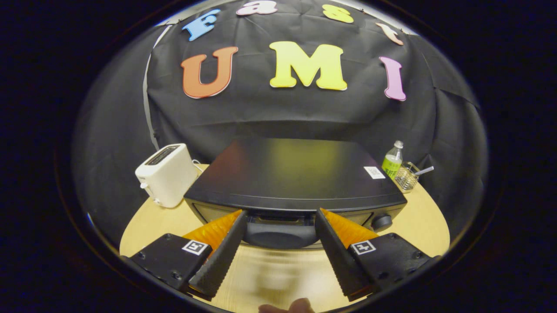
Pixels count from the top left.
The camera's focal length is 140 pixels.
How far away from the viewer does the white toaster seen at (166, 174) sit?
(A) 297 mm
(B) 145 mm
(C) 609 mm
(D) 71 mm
(A) 297 mm
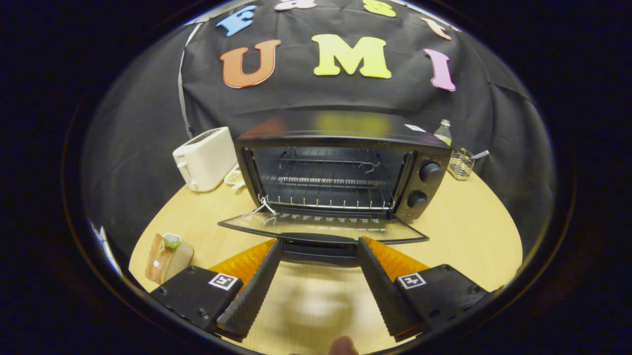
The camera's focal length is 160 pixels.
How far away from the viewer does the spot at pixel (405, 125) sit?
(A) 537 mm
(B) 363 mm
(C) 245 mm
(C) 245 mm
